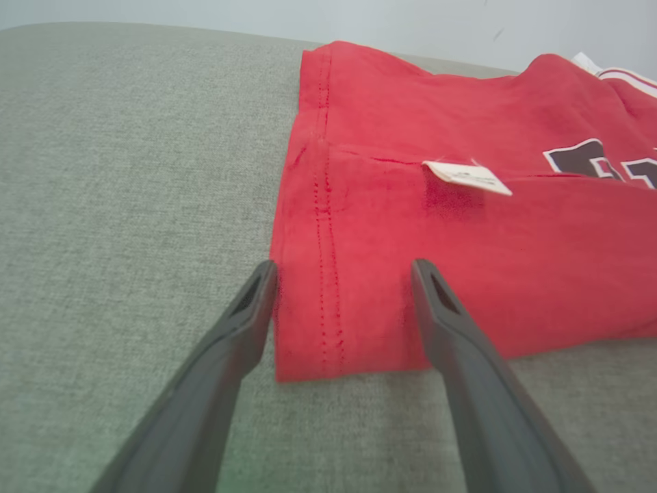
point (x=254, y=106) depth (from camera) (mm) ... 202
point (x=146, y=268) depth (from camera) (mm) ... 122
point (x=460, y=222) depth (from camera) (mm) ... 139
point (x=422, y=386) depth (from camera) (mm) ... 105
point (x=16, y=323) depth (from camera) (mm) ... 107
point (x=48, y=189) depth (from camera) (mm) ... 144
